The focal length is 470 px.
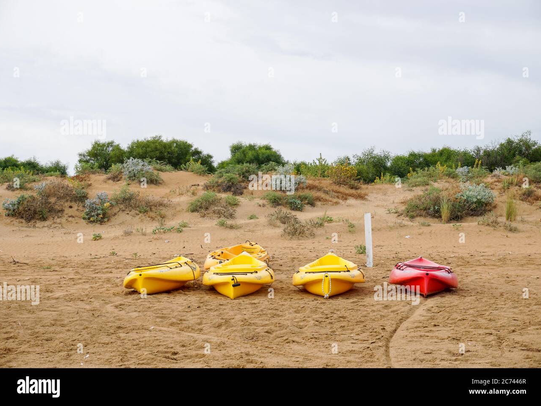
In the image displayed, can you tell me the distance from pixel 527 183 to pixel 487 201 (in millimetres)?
3943

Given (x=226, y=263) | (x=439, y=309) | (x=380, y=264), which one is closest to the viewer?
(x=439, y=309)

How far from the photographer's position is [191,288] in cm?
943

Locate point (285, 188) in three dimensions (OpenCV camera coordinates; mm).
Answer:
(703, -674, 21686)

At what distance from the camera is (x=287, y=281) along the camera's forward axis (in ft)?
32.6

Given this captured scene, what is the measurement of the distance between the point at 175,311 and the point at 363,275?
358 centimetres

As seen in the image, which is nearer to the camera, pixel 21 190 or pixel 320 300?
pixel 320 300

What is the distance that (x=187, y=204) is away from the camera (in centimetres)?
1996

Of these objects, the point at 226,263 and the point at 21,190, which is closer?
the point at 226,263

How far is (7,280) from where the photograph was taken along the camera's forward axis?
31.6 ft

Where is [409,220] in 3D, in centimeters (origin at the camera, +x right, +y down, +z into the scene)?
(537, 66, 1818)

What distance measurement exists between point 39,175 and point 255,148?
1872 cm

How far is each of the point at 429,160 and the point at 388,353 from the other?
31036mm

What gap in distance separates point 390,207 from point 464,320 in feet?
45.1

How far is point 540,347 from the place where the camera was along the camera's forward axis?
18.0 feet

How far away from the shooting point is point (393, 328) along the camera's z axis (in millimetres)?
6711

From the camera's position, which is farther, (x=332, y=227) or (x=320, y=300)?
(x=332, y=227)

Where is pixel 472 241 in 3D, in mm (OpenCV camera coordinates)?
(6343, 1195, 14814)

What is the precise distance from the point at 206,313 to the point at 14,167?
28869mm

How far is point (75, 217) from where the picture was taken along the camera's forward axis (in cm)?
1899

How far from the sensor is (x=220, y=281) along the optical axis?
867 centimetres

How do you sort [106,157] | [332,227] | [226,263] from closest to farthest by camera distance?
[226,263] → [332,227] → [106,157]

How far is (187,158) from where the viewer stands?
112ft
